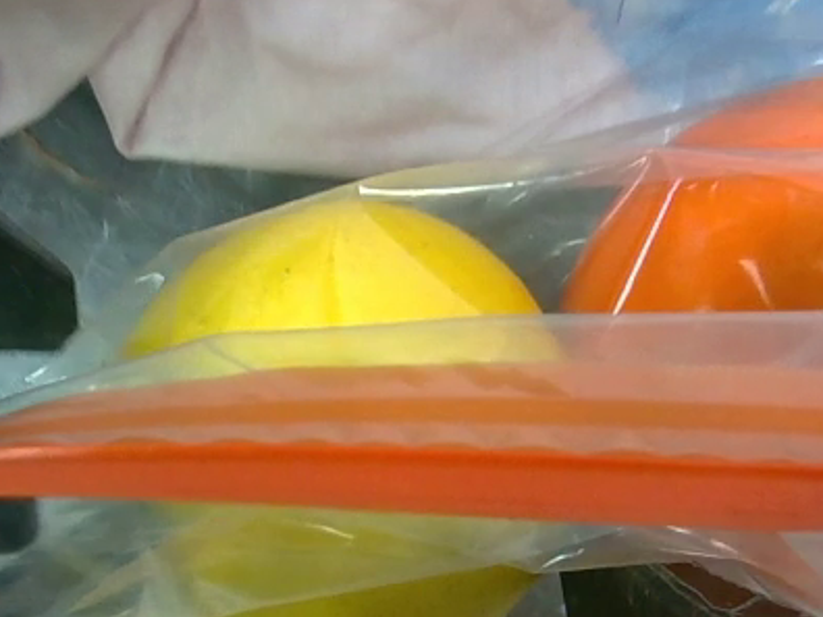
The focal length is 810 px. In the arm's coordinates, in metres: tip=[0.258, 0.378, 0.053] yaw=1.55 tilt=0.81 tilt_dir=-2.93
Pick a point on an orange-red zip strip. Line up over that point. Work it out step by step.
Orange-red zip strip: pixel (422, 468)
Where the gripper would land: (349, 511)
Error right in the picture ≈ 0.025 m
Error up in the picture ≈ 0.020 m
Picture right, in the arm's axes = (cos(yaw), sin(yaw)) = (cos(1.55), sin(1.55)) = (0.021, 1.000)
Picture up, in the arm's axes = (-sin(yaw), cos(yaw)) = (-1.000, 0.021)
Move = error right × picture right + error up × picture up = 0.025 × (0.021, 1.000) + 0.020 × (-1.000, 0.021) = (-0.019, 0.025) m
New position = tip + move = (0.258, 0.378) + (-0.019, 0.025) = (0.239, 0.403) m
Distance to move = √((-0.019)² + 0.025²) = 0.031 m
Lined up before moving (within 0.02 m)? 0.031 ≥ 0.02, so no
